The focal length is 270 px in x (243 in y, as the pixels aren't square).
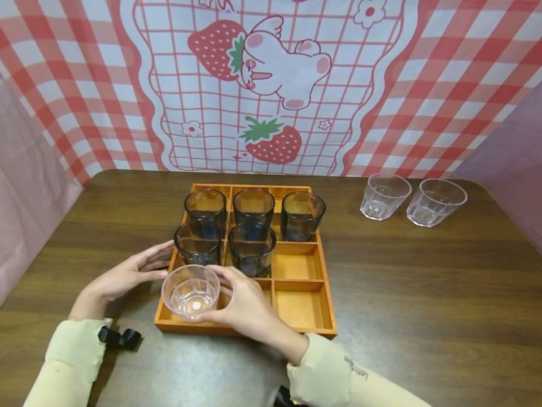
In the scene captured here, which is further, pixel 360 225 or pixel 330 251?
pixel 360 225

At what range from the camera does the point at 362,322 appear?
475 millimetres

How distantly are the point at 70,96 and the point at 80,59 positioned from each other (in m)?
0.093

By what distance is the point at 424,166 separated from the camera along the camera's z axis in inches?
28.32

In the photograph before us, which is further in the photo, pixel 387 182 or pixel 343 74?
pixel 387 182

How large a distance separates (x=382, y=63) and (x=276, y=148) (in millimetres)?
269

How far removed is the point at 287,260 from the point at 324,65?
0.397 metres

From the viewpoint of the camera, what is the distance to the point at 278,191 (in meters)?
0.636

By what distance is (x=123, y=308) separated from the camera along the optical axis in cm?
44.2

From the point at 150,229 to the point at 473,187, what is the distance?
791 millimetres

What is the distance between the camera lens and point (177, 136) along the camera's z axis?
0.622 m

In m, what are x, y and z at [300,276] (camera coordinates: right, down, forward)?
(0.054, 0.151, 0.520)

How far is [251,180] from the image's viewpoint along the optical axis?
74.2cm

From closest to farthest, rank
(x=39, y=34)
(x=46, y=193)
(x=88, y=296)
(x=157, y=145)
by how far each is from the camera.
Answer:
(x=88, y=296) → (x=39, y=34) → (x=46, y=193) → (x=157, y=145)

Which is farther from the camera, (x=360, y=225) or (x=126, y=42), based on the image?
(x=360, y=225)

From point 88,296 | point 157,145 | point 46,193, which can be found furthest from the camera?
point 157,145

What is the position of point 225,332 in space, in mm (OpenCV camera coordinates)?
(-72, 228, 432)

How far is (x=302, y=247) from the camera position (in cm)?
53.5

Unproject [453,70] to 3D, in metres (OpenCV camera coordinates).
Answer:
(0.324, -0.263, 0.532)

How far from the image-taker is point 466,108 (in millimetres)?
600

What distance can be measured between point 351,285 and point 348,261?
0.052 meters

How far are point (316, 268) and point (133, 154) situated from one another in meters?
0.532

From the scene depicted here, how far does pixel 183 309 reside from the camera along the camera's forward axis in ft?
1.448
